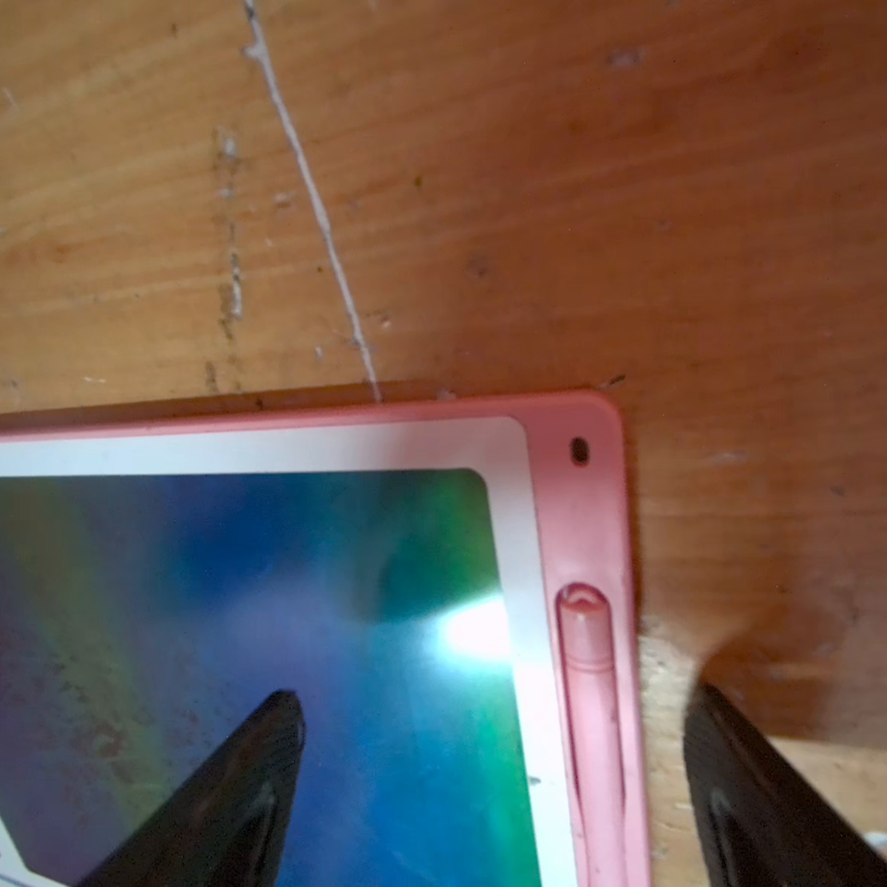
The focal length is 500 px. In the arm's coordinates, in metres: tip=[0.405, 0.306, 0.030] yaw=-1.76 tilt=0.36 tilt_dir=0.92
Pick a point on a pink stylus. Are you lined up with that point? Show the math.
Pink stylus: at (586, 626)
Going straight down, the gripper lands at: (514, 683)
Offset right in the picture ~ 0.014 m
Offset up in the picture ~ 0.016 m
Picture right, in the arm's axes = (cos(yaw), sin(yaw)) = (cos(-1.76), sin(-1.76)) = (-0.188, -0.982)
Picture up, in the arm's axes = (-sin(yaw), cos(yaw)) = (0.982, -0.188)
Move = offset right * picture right + offset up * picture up = 0.014 * (-0.188, -0.982) + 0.016 * (0.982, -0.188) = (0.013, -0.017) m
Target = tip + move = (0.405, 0.306) + (0.013, -0.017) = (0.418, 0.289) m
Distance to move = sqrt(0.013**2 + (-0.017)**2) = 0.021 m
Lined up (within 0.02 m)? 0.021 >= 0.02, so no
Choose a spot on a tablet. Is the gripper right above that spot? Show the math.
Tablet: at (93, 586)
Going straight down, the gripper lands at: (514, 683)
Offset right in the picture ~ -0.119 m
Offset up in the picture ~ -0.001 m
Picture right, in the arm's axes = (cos(yaw), sin(yaw)) = (cos(-1.76), sin(-1.76)) = (-0.188, -0.982)
Picture up, in the arm's axes = (-sin(yaw), cos(yaw)) = (0.982, -0.188)
Move = offset right * picture right + offset up * picture up = -0.119 * (-0.188, -0.982) + (-0.001) * (0.982, -0.188) = (0.021, 0.117) m
Target = tip + move = (0.405, 0.306) + (0.021, 0.117) = (0.426, 0.423) m
Distance to move = sqrt(0.021**2 + 0.117**2) = 0.119 m
Lined up (within 0.02 m)? 0.119 >= 0.02, so no
